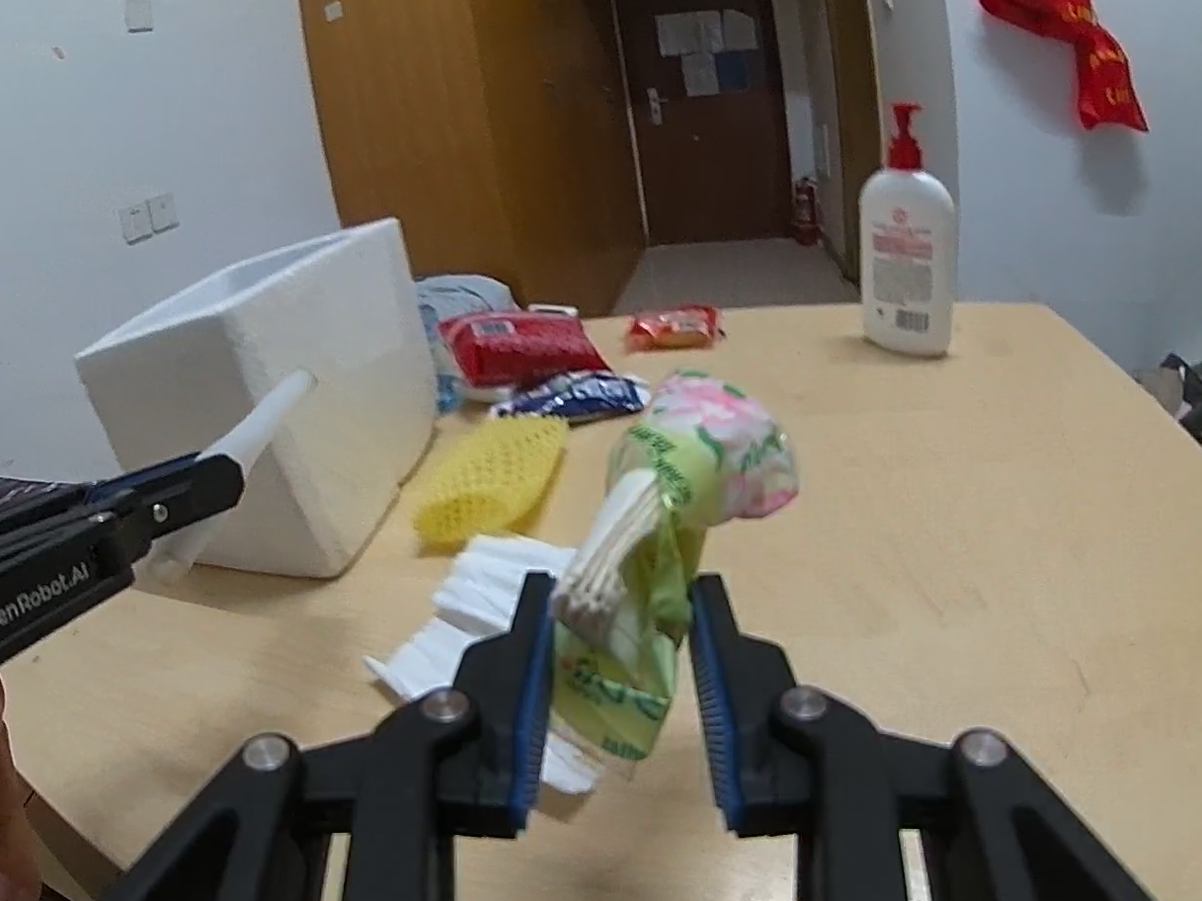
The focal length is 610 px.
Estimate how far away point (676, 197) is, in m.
3.958
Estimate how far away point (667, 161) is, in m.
3.841
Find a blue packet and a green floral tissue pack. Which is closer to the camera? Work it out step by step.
Blue packet: pixel (571, 394), depth ≈ 42.3 cm
Green floral tissue pack: pixel (670, 513), depth ≈ 10.2 cm
Compare the depths: 10.2 < 42.3
Closer: green floral tissue pack
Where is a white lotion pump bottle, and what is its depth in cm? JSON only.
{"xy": [907, 246], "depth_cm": 40.7}
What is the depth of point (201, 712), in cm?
22.3
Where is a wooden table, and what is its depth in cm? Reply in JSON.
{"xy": [1015, 552], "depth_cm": 24.9}
